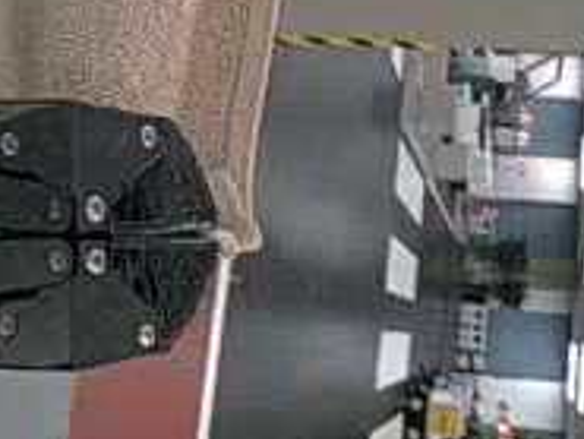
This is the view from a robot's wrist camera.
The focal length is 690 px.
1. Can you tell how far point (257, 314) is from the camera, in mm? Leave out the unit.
3427
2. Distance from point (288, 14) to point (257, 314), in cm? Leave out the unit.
145.9
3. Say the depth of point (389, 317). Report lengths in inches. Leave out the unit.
271.5
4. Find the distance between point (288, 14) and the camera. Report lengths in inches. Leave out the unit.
104.9
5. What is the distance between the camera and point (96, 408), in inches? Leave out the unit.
86.5
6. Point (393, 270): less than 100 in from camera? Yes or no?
no
